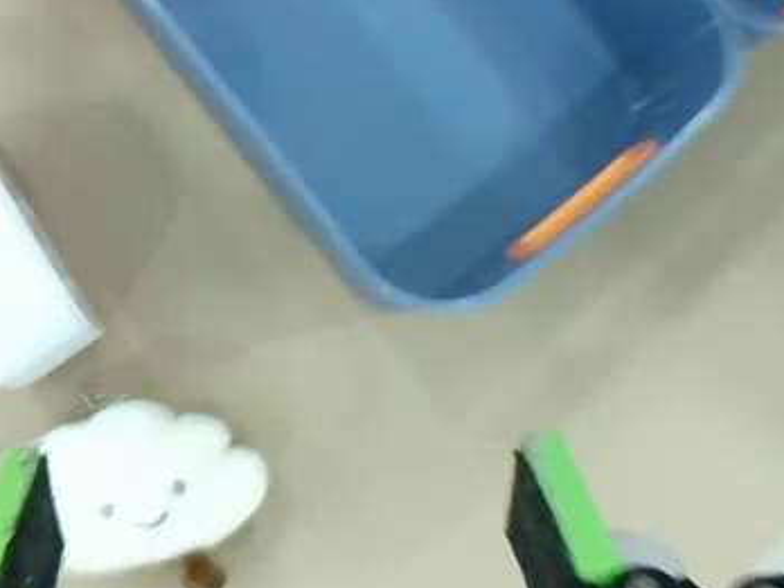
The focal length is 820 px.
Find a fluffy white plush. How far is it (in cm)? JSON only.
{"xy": [154, 485], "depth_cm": 32.0}
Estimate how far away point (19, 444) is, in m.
0.365
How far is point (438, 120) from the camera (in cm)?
38.9
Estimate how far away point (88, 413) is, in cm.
36.8
